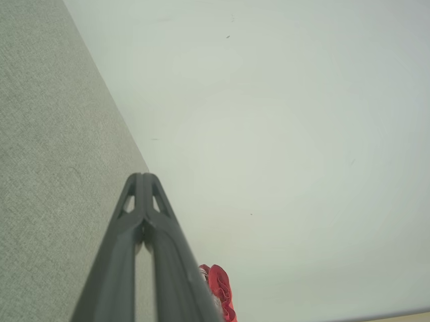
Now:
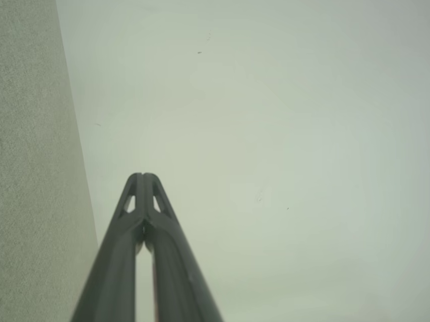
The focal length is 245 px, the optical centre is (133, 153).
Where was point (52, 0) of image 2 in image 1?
[84, 50]
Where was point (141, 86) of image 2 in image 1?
[185, 89]
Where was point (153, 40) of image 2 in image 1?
[181, 43]
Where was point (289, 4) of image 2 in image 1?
out of view
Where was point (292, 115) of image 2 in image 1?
[361, 57]
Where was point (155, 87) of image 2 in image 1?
[198, 85]
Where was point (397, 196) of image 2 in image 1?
out of view
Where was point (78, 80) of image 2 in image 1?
[127, 105]
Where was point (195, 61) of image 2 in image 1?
[229, 45]
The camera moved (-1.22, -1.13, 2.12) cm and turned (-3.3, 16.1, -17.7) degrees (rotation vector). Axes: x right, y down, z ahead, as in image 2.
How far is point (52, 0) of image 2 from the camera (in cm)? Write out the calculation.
Match in image 1: (84, 50)
Lens distortion: small
With the camera's turn undone = (84, 50) rotated by (3.3, -16.1, 17.7) degrees = (46, 1)
Parallax in x = 46 - 52 = -6 px, too small to triangulate
Depth by eye ≈ 31.0 cm
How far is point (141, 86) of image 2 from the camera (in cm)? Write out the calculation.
Match in image 1: (185, 89)
Lens distortion: small
With the camera's turn undone = (185, 89) rotated by (3.3, -16.1, 17.7) degrees = (136, 84)
Parallax in x = 136 - 141 = -5 px, too small to triangulate
Depth by eye ≈ 58.3 cm
